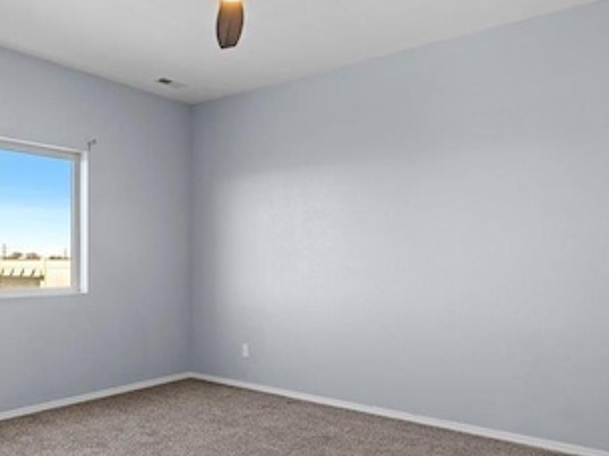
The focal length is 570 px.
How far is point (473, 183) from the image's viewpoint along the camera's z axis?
4.14 m

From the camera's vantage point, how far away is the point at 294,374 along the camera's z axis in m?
4.89

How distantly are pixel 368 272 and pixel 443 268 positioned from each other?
588mm

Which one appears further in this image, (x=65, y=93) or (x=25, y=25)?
(x=65, y=93)

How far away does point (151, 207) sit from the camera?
527 centimetres

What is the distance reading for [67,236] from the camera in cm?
468

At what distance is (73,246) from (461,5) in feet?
11.3

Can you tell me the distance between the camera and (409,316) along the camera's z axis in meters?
4.32

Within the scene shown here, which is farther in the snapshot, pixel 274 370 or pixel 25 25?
pixel 274 370

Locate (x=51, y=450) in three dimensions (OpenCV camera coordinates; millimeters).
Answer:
(-1566, 1381, 3265)

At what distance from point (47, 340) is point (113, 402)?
2.45 ft

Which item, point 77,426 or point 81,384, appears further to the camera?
point 81,384

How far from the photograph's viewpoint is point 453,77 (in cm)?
427

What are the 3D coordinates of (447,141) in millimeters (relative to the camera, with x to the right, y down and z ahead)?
(989, -597, 4264)

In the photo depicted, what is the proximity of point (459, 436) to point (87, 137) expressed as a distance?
146 inches

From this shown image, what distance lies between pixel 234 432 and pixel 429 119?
2641 mm

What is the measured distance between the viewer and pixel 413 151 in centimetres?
440

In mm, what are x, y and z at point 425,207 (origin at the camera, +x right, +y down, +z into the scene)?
(857, -130, 4322)

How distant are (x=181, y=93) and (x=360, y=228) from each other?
2180 millimetres

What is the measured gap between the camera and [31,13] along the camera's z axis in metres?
3.54

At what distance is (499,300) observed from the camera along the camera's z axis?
13.0 ft
